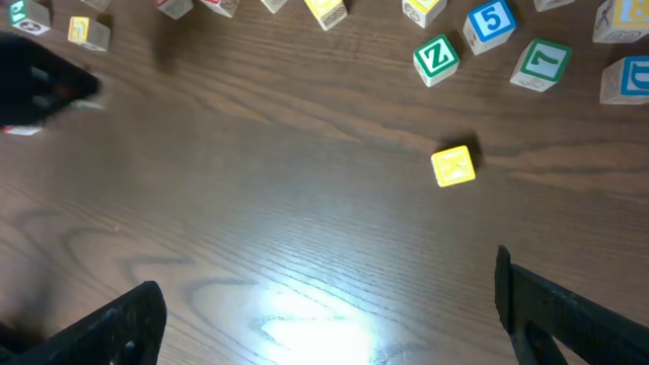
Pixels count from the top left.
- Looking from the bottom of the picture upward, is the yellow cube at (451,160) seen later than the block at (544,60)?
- No
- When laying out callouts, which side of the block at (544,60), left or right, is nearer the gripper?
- Left
